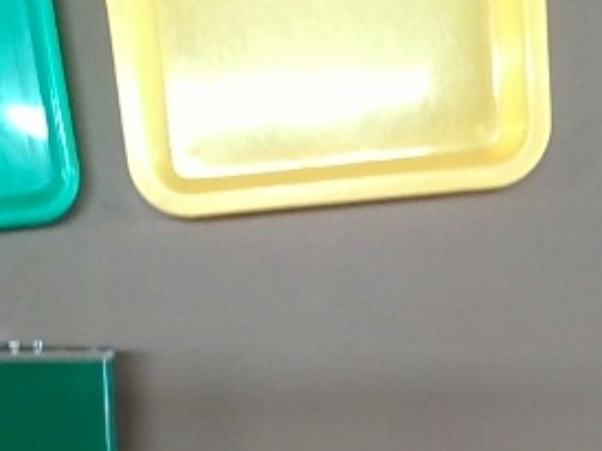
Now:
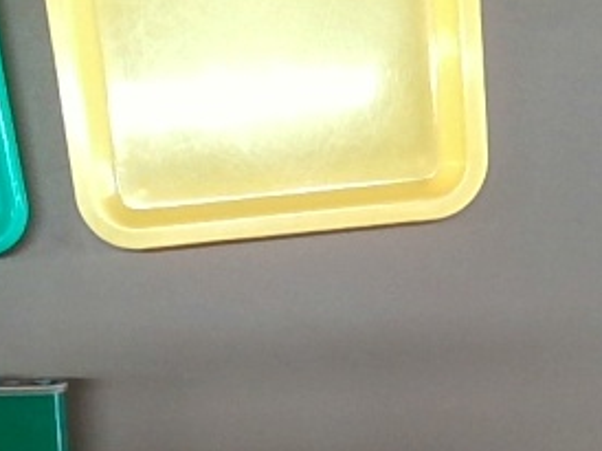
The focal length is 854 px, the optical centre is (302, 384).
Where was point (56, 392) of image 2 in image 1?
[104, 359]
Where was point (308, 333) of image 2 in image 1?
[362, 306]
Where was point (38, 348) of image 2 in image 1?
[87, 319]
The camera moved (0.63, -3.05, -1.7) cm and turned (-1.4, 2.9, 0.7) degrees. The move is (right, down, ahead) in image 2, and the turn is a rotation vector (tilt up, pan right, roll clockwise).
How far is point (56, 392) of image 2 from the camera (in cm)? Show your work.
Match in image 1: (104, 359)
Lens distortion: small
Corrected for the turn = (104, 359) rotated by (1.4, -2.9, -0.7) degrees = (57, 340)
Shift in y = 340 - 392 = -52 px
Pixels from centre = 340 - 384 = -44 px
Depth = (focal length * move down - pixels from centre * move ahead) / shift = (854 * (-3.05) - (-44) * (-1.7)) / (-52) = (-2604.7 - 74.8) / (-52) = -2679.5 / (-52) = 51.5 cm
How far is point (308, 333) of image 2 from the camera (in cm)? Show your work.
Match in image 1: (362, 306)
Lens distortion: small
Corrected for the turn = (362, 306) rotated by (1.4, -2.9, -0.7) degrees = (318, 285)
Shift in y = 285 - 333 = -48 px
Pixels from centre = 285 - 384 = -99 px
Depth = (focal length * move down - pixels from centre * move ahead) / shift = (854 * (-3.05) - (-99) * (-1.7)) / (-48) = (-2604.7 - 168.3) / (-48) = -2773 / (-48) = 57.8 cm
